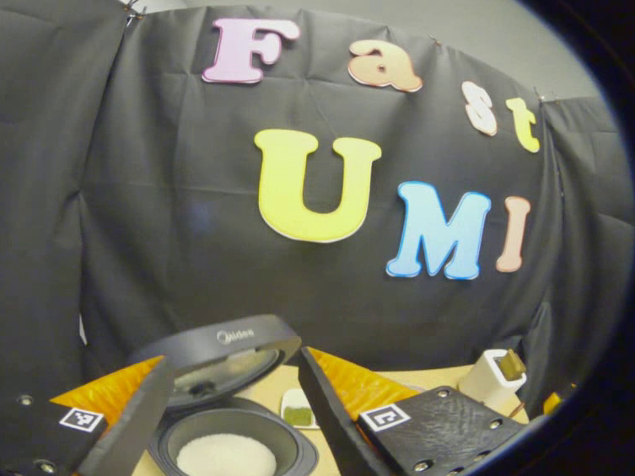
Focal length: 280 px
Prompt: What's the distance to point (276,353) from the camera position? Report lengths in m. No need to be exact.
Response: 0.36 m

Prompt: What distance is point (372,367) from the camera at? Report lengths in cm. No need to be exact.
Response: 84 cm

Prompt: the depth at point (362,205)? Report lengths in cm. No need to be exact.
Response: 76 cm

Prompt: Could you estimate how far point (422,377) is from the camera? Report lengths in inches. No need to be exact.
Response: 31 in

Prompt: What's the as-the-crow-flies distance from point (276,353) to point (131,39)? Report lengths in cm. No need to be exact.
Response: 120 cm

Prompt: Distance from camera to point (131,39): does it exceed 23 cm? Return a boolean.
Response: True

